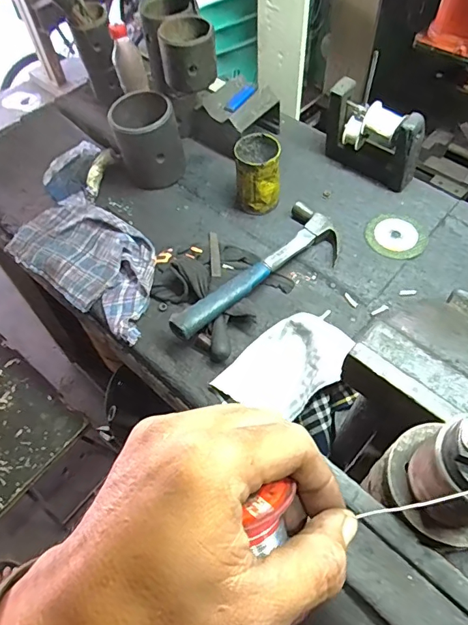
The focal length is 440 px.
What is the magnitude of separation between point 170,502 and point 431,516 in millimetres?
185

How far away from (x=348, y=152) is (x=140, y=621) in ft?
2.66

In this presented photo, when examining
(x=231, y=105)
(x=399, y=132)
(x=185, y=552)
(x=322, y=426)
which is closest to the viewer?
(x=185, y=552)

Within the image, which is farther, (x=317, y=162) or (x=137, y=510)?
(x=317, y=162)

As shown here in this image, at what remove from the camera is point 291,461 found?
17.7 cm

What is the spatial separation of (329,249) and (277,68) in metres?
0.56

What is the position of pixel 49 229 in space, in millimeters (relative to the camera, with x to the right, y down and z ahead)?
(-337, -150, 804)

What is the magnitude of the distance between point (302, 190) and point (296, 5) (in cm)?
41.1

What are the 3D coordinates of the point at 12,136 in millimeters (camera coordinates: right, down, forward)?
(-467, -371, 932)

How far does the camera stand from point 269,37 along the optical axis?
3.259 ft

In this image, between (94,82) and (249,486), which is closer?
(249,486)

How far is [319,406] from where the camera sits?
0.55 meters

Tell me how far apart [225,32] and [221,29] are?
0.062 feet

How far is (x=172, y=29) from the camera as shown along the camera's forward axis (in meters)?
0.72

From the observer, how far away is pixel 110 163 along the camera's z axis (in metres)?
0.86

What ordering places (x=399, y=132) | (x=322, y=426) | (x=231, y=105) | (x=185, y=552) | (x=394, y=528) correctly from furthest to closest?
(x=231, y=105) → (x=399, y=132) → (x=322, y=426) → (x=394, y=528) → (x=185, y=552)

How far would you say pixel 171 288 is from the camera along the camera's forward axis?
72.0cm

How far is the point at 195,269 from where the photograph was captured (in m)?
0.71

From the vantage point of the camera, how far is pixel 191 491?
15.2cm

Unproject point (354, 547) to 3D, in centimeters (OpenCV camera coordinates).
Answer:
(7.2, 14.2, 26.6)

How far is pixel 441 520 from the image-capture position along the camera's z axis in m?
0.26

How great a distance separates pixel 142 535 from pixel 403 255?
0.68 meters

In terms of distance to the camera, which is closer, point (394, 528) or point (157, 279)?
point (394, 528)
